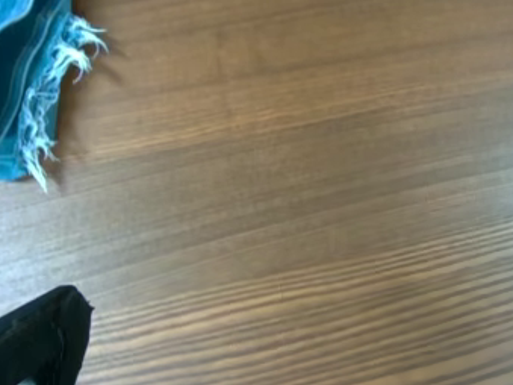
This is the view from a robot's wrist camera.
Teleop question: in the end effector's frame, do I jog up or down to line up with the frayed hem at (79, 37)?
Down
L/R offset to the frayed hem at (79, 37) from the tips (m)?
Left by 0.201 meters
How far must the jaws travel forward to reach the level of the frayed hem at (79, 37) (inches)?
Roughly 12.6 inches
